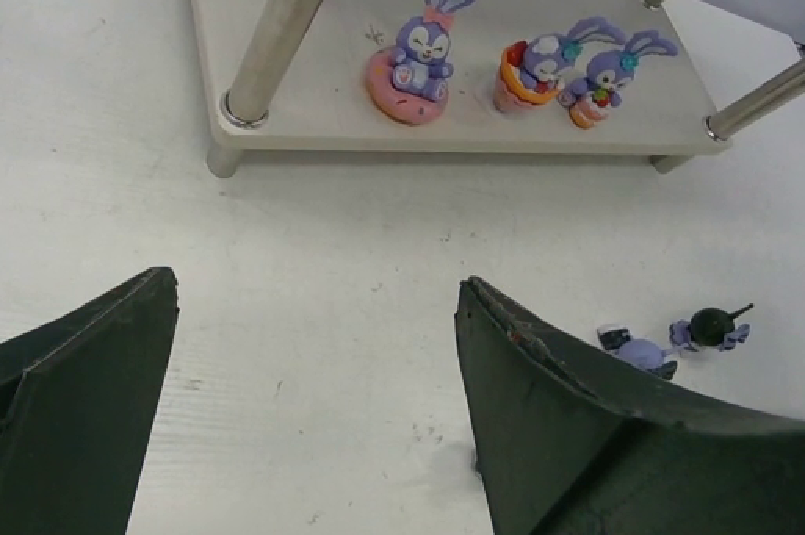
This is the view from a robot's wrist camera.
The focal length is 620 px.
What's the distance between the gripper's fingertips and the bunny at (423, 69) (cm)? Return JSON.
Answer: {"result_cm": 29.6}
